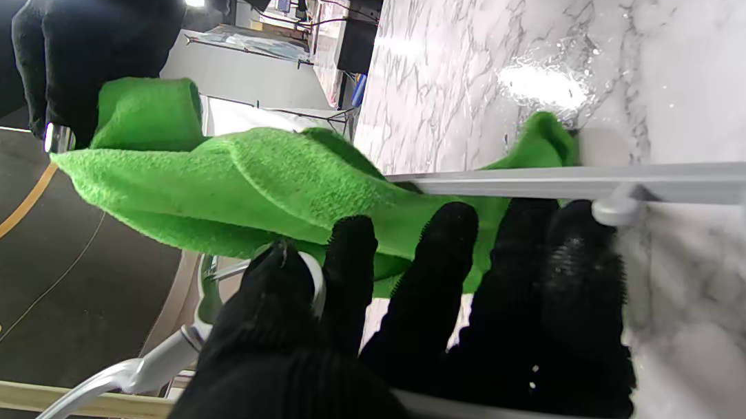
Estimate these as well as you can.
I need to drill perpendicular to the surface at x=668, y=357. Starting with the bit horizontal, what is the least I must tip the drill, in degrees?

90

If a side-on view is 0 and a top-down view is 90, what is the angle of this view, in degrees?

15

